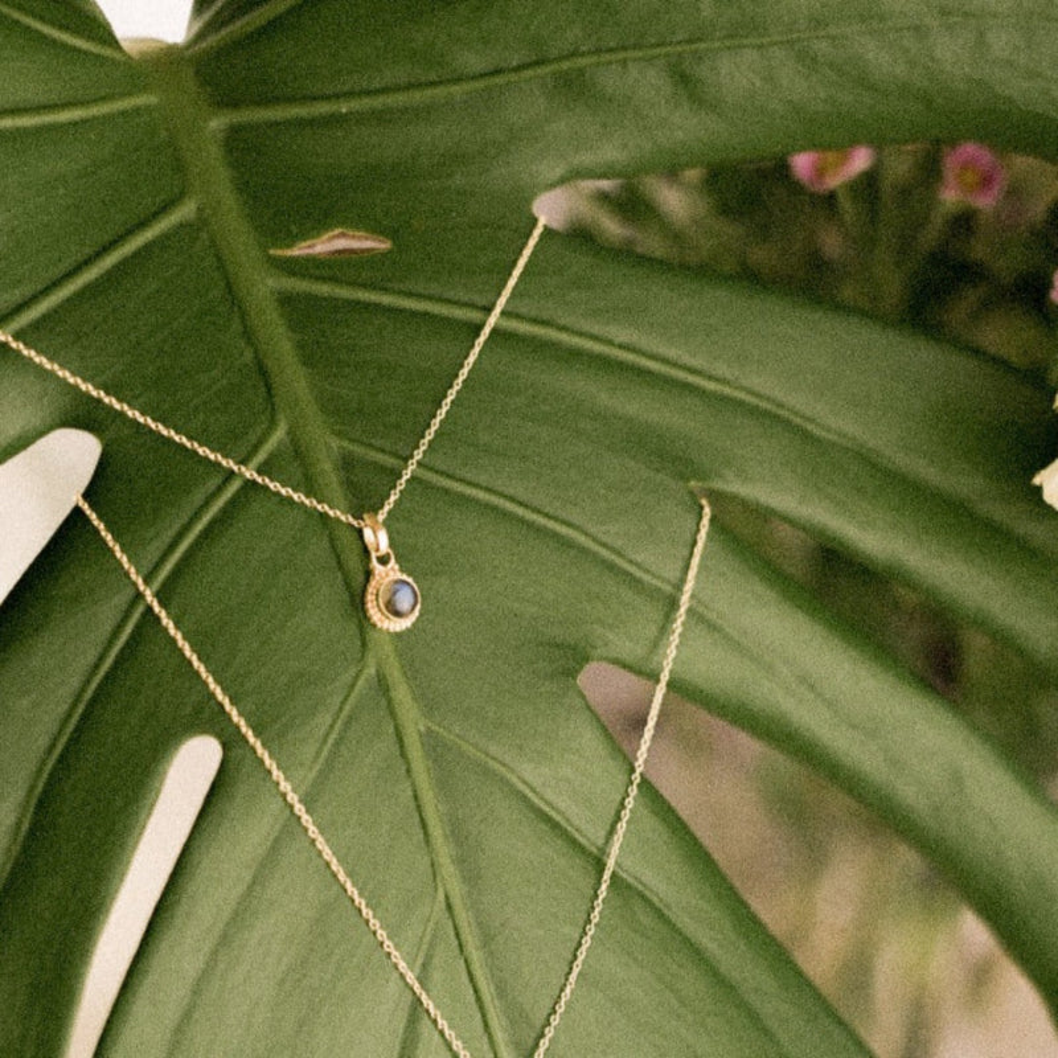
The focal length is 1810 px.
<question>From this photo, how wide is the round pendant?</question>
<answer>0.3 inches</answer>
